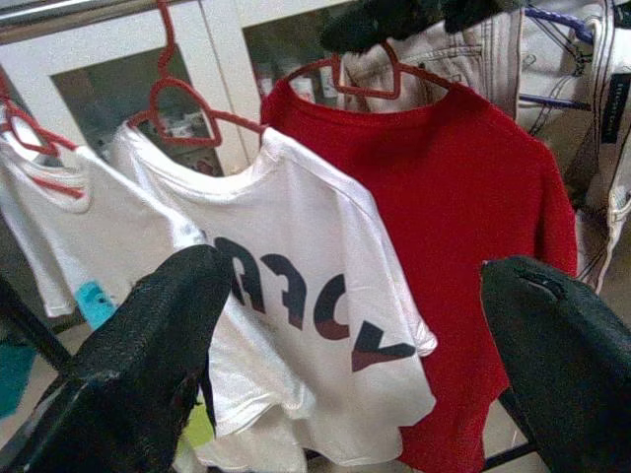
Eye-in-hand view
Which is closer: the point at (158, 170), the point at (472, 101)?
the point at (472, 101)

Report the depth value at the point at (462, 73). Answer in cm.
42.5 cm

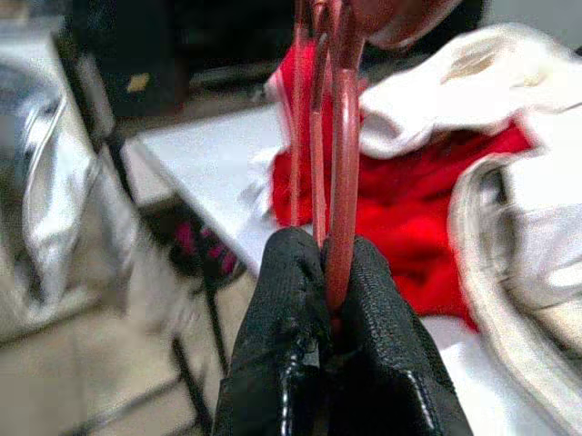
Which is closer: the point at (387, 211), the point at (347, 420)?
the point at (347, 420)

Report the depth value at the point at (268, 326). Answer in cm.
6.1 cm

